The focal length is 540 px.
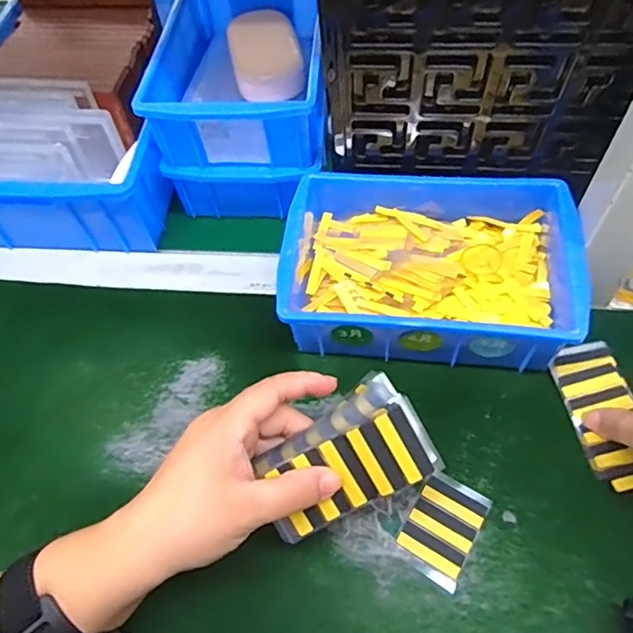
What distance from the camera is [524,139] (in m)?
0.380

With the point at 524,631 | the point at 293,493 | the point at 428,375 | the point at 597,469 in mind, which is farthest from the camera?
the point at 428,375

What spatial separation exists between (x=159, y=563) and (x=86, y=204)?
0.918 ft

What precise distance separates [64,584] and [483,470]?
9.79 inches

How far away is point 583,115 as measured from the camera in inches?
13.89

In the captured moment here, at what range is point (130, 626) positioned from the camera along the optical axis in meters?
0.298

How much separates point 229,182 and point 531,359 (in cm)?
27.3

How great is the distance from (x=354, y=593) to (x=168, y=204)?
358 mm

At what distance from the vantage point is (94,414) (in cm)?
39.2

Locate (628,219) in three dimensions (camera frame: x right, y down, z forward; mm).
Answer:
(193, -60, 335)

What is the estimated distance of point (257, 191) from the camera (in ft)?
1.502

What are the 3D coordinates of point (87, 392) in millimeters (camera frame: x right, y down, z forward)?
(-171, 57, 402)

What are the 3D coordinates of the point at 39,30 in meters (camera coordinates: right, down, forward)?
(-0.285, -0.294, 0.559)

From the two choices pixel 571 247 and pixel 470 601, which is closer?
pixel 470 601

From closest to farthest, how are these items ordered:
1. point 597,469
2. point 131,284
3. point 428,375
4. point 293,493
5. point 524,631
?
point 293,493 < point 524,631 < point 597,469 < point 428,375 < point 131,284

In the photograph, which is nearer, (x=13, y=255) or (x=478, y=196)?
(x=478, y=196)

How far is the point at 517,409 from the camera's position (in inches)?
14.71

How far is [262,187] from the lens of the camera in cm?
45.2

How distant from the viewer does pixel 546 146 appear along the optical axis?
38.2 centimetres

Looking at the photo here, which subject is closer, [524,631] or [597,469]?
[524,631]

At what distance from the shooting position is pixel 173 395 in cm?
39.9

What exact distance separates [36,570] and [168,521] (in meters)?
0.070

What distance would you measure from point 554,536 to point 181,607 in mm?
226
